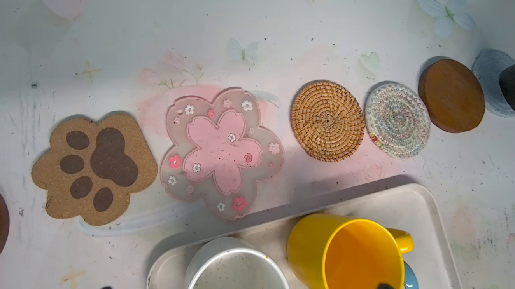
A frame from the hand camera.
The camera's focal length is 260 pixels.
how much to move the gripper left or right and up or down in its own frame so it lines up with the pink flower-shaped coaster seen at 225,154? Left 2.4cm, down 7.7cm.
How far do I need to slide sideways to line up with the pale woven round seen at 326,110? Right 11.3cm.
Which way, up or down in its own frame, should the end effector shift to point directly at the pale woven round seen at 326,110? Down.
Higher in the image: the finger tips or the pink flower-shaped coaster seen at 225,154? The pink flower-shaped coaster seen at 225,154.
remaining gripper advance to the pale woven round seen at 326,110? About 27.7cm.
